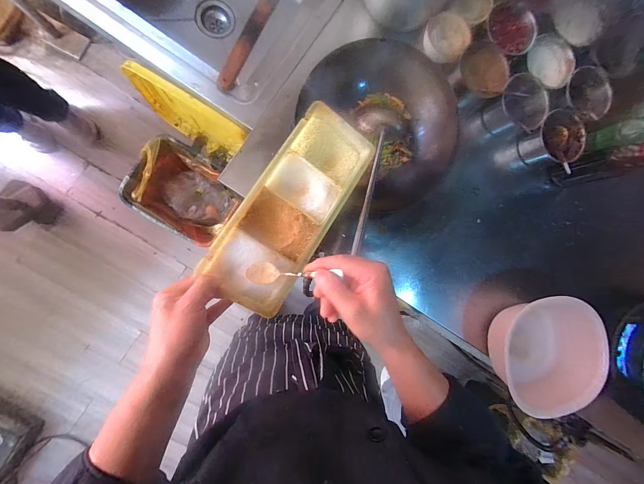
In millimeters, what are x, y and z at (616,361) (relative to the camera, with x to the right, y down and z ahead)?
(860, 350, 797)

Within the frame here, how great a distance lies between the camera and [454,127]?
23.69 inches

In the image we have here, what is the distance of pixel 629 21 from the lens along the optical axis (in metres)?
0.593

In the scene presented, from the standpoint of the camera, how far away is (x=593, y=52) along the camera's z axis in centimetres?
66.2

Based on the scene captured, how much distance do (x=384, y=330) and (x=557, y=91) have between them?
0.806 meters

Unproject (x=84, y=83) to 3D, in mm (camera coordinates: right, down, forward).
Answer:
(-1142, -763, 1313)

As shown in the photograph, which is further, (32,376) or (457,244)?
(32,376)

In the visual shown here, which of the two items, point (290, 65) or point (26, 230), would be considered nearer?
point (290, 65)

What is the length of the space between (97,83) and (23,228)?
75.4 cm

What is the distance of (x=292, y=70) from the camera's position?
2.071ft

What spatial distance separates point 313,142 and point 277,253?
18.9 cm

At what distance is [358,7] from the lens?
0.688 m

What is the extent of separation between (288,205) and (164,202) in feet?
2.538

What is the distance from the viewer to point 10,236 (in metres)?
1.153

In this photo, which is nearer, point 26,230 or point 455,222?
point 455,222

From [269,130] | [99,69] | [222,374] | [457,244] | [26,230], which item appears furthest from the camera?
[99,69]

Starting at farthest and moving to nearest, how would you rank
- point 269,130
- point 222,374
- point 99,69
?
point 99,69 → point 269,130 → point 222,374

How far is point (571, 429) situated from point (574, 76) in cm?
101.4

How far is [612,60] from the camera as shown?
653 mm

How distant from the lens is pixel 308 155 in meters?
0.441

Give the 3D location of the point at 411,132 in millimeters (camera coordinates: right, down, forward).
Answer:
(214, -261, 652)

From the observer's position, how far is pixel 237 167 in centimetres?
61.3

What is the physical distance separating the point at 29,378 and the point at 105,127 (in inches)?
46.94
